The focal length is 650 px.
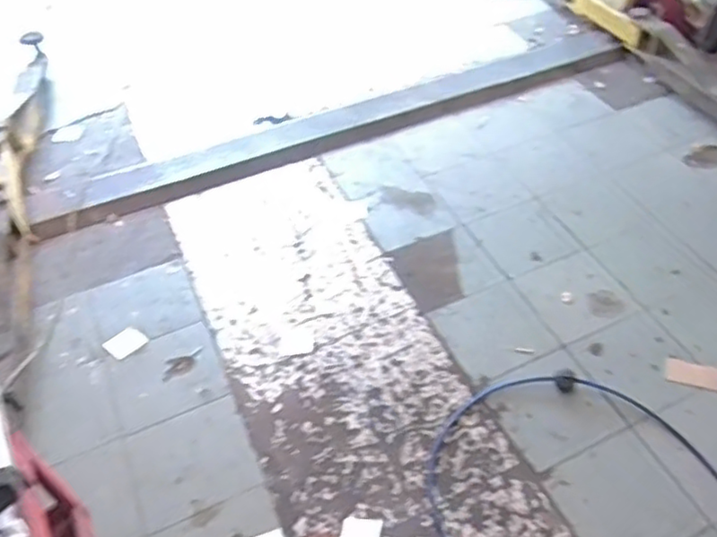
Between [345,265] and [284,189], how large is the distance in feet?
1.568

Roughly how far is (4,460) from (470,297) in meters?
1.363

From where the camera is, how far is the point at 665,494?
1521 mm

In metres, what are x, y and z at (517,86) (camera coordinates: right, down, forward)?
(0.693, -0.790, 2.780)

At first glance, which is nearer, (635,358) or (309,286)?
(635,358)

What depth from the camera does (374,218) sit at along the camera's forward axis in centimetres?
229.9

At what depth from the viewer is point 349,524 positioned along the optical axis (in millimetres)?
1555

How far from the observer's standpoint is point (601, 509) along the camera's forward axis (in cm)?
150.8

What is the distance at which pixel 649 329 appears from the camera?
1.865 m

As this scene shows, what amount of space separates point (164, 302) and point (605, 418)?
1361 mm

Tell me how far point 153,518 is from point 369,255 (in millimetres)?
1025

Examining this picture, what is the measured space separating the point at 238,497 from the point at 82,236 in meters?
1.100

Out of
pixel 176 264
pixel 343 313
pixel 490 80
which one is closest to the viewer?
pixel 343 313

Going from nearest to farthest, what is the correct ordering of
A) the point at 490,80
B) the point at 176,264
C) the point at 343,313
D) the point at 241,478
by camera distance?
the point at 241,478 → the point at 343,313 → the point at 176,264 → the point at 490,80

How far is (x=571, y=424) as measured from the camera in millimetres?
1667

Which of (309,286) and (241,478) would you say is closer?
(241,478)

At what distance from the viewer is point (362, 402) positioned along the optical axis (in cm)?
178.4

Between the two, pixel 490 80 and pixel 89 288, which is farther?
pixel 490 80

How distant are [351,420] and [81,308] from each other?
959 millimetres

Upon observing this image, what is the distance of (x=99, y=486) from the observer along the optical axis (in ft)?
5.476

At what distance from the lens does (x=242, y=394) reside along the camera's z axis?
6.030 ft

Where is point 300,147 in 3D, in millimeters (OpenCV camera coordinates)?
(-223, -477, 2613)

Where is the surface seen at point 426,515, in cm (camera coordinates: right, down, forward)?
(16.7, 59.9, 154.7)
